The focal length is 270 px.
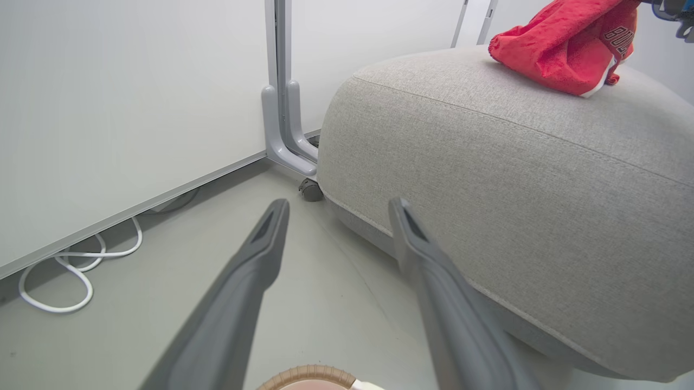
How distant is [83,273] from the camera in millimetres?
451

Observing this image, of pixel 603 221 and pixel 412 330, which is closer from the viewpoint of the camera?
pixel 603 221

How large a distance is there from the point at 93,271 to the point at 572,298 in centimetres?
72.9

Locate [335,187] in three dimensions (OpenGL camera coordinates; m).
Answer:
(-0.021, 0.000, -0.477)

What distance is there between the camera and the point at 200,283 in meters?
0.463

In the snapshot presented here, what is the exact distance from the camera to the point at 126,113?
1.360 feet

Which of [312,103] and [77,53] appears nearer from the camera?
[77,53]

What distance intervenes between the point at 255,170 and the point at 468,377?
0.760 m

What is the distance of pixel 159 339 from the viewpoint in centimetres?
38.2

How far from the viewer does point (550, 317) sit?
0.309 meters

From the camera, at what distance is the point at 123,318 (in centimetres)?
40.0

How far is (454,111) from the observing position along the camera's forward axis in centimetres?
31.7

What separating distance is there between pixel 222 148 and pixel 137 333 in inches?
14.75

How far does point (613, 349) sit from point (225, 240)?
615 mm

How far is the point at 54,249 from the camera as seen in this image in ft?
1.329

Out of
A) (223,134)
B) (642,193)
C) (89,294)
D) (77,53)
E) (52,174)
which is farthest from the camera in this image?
(223,134)

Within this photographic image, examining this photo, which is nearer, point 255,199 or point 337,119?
point 337,119

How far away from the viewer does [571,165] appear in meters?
0.255

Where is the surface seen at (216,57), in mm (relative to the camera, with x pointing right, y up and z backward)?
(-248, 246, -493)

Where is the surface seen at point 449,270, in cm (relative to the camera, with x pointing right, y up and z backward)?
(2.7, -2.2, -7.0)

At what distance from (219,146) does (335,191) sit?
0.296 meters

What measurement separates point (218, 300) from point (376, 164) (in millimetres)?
337

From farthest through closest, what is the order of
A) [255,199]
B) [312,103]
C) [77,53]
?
[312,103] > [255,199] > [77,53]
